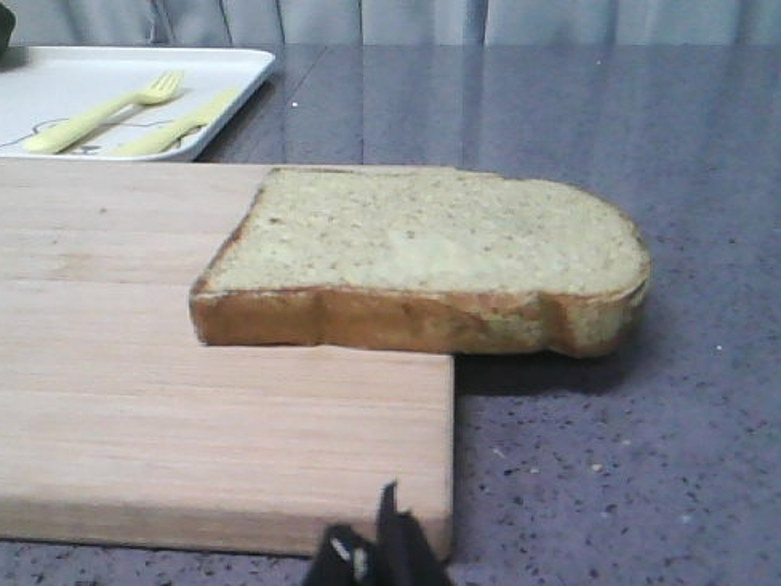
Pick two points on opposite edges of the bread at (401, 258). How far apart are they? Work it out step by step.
Real span ≈ 14.0 cm
Opposite edges: (218, 252), (648, 267)
Apparent span = √((648 − 218)² + (267 − 252)²) = 430 px
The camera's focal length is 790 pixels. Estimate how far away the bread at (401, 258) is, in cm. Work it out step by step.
Depth = focal length × real span / apparent span = 790 × 14.0 / 430 = 25.7 cm
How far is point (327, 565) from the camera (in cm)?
9.7
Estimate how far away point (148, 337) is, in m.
0.253
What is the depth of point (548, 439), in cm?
23.1
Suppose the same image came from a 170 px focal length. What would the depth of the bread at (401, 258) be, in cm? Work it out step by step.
Depth = focal length × real span / apparent span = 170 × 14.0 / 430 = 5.5 cm
